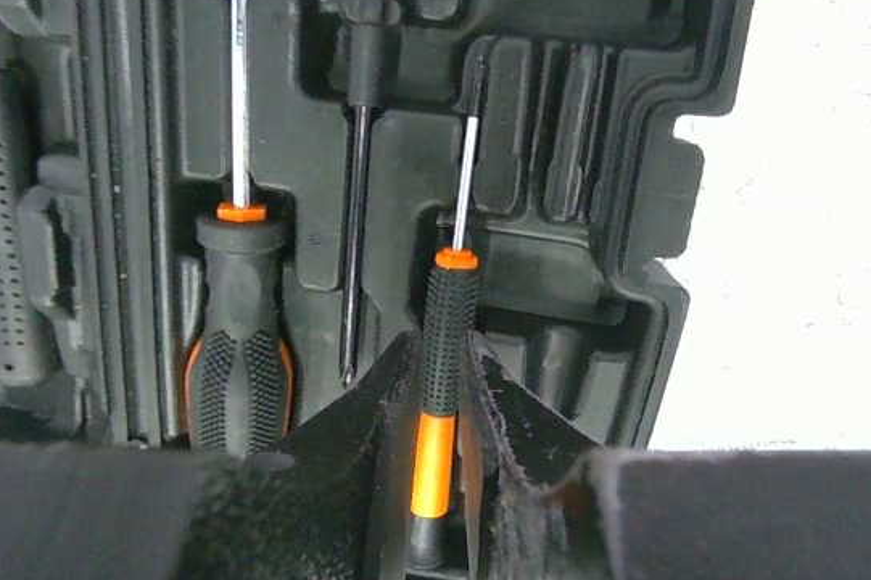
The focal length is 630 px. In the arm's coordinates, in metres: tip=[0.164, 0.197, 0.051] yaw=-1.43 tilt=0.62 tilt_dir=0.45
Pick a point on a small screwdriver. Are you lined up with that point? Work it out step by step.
Small screwdriver: at (453, 294)
Going straight down, the gripper lands at: (453, 321)
Gap right in the picture ≈ 0.000 m
Gap up in the picture ≈ 0.007 m
Picture right, in the arm's axes = (cos(yaw), sin(yaw)) = (cos(-1.43), sin(-1.43)) = (0.140, -0.990)
Picture up, in the arm's axes = (-sin(yaw), cos(yaw)) = (0.990, 0.140)
Move = gap right × picture right + gap up × picture up = 0.000 × (0.140, -0.990) + 0.007 × (0.990, 0.140) = (0.007, 0.001) m
Goal = tip + move = (0.164, 0.197) + (0.007, 0.001) = (0.171, 0.198) m
Length of the move = √(0.007² + 0.001²) = 0.007 m
Lined up (within 0.02 m)? 0.007 < 0.02, so yes
